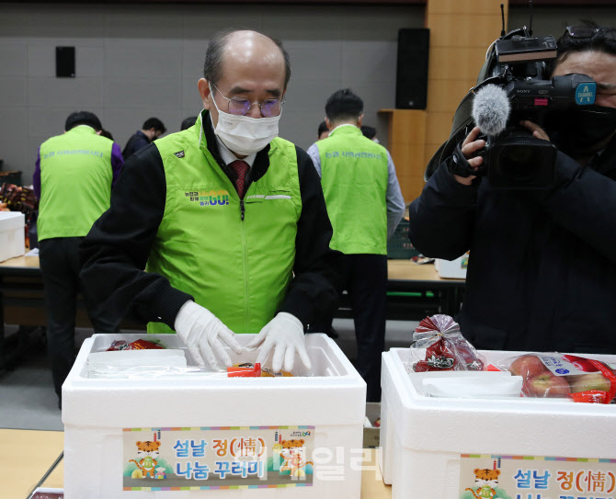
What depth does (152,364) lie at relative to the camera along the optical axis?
1031 millimetres

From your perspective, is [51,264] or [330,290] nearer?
[330,290]

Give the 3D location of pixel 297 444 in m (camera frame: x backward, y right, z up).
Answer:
(-0.89, -0.01, -0.27)

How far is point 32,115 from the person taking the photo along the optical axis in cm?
811

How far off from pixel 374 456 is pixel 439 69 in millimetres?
7282

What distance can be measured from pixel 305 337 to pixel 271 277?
15cm

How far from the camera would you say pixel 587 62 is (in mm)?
1218

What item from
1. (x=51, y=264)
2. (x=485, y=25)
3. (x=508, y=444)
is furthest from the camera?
(x=485, y=25)

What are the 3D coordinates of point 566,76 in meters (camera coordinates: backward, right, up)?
(-1.10, 0.45, 0.30)

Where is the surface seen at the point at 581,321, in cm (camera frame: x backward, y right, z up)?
(-122, 53, -14)

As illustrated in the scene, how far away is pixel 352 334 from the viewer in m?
4.96

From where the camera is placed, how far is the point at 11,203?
399 centimetres

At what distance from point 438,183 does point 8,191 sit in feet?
11.5

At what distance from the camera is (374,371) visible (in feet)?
11.5

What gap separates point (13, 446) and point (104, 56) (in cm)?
765

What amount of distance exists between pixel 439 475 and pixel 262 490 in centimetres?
25

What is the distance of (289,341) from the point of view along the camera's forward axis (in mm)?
1097

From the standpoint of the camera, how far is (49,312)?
133 inches

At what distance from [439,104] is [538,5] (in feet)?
5.39

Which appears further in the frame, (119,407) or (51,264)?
(51,264)

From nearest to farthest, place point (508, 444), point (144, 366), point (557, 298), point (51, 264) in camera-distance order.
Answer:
point (508, 444) → point (144, 366) → point (557, 298) → point (51, 264)

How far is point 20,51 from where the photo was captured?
7965 millimetres

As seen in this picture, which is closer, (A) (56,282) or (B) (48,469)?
(B) (48,469)
